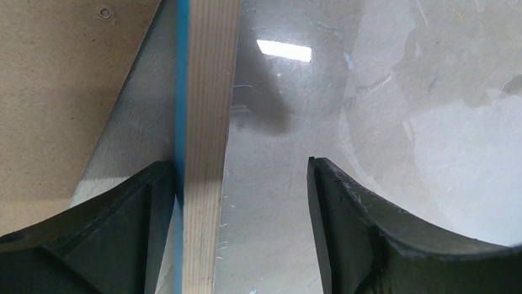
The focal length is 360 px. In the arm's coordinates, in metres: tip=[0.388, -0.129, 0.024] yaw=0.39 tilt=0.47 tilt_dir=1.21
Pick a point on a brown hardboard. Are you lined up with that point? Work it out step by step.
Brown hardboard: at (16, 59)
Spot straight below the gripper: (234, 150)
Gap right in the image ≈ -0.068 m
Gap up in the image ≈ 0.052 m
Image right, in the arm's axes = (cos(yaw), sin(yaw)) = (cos(0.39), sin(0.39)) = (0.925, 0.380)
Image up, in the arm's axes = (-sin(yaw), cos(yaw)) = (-0.380, 0.925)
Move = gap right × image right + gap up × image up = -0.068 × (0.925, 0.380) + 0.052 × (-0.380, 0.925) = (-0.083, 0.022) m
Target = tip + move = (0.388, -0.129) + (-0.083, 0.022) = (0.305, -0.107) m
Length of the move = √((-0.083)² + 0.022²) = 0.086 m
Lined up (within 0.02 m)? 0.086 ≥ 0.02, so no
